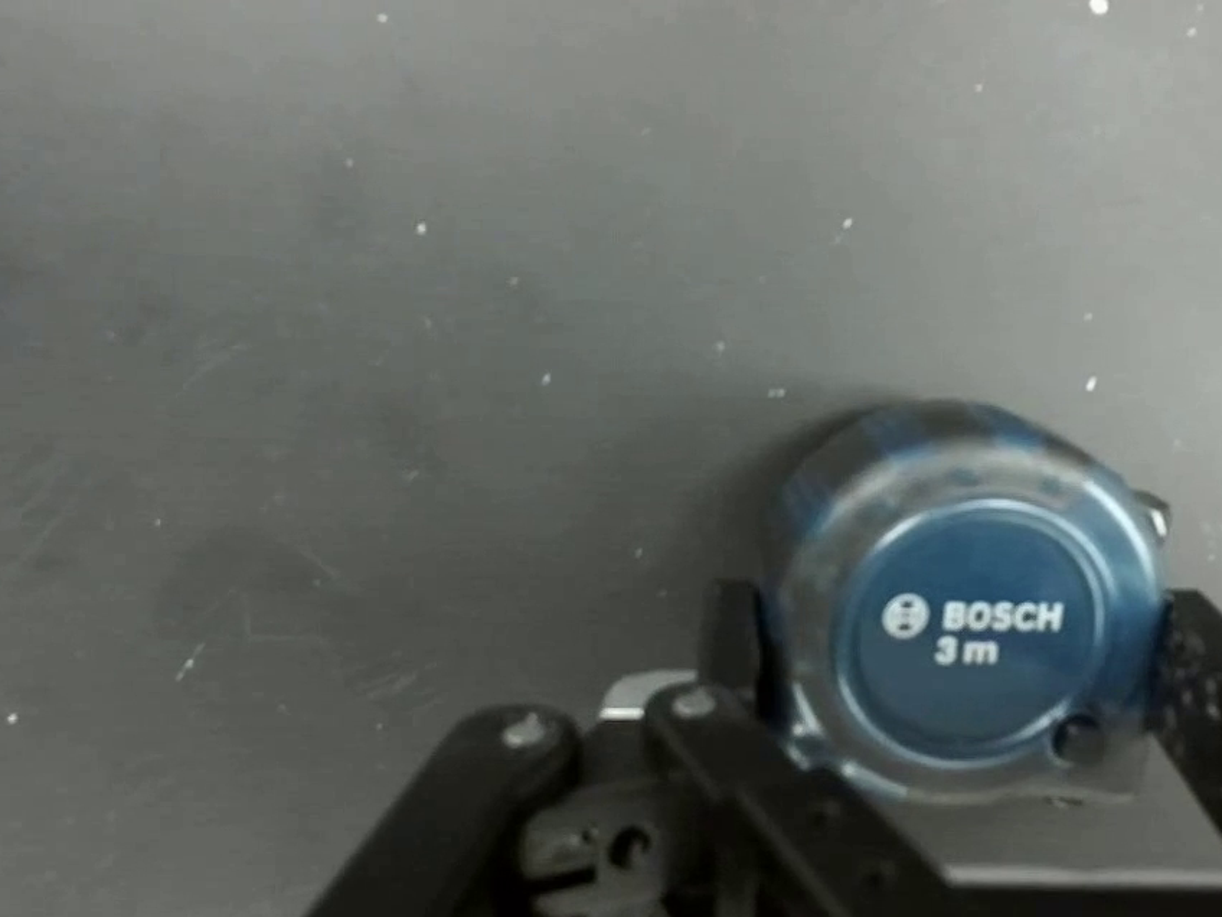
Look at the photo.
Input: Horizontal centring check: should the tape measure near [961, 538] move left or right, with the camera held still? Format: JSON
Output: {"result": "left"}
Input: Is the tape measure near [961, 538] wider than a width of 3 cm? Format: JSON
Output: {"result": true}
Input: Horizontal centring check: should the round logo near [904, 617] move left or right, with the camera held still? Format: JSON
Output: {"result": "left"}
